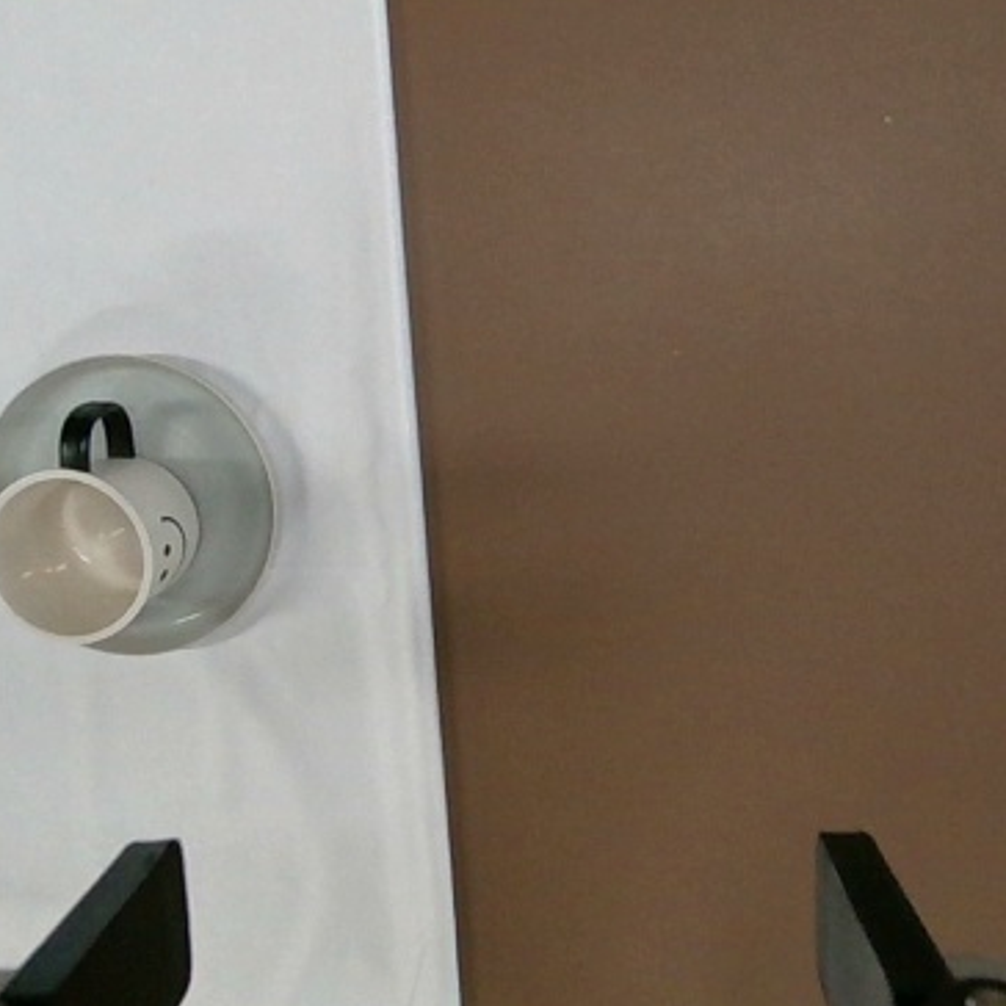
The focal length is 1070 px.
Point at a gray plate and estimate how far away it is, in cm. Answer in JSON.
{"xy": [189, 426], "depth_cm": 64.6}
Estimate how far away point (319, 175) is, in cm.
62.4
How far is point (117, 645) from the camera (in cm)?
67.0
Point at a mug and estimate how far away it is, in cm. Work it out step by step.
Position in the image: (89, 537)
Opposite edges: (11, 608), (153, 465)
Size in the image = sqrt((153 - 11)**2 + (608 - 465)**2) = 202 px
Physical size ~ 11.5 cm
Depth = focal length * physical size / size in the image = 1070 * 11.5 / 202 = 60.9 cm
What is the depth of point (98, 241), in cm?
63.5
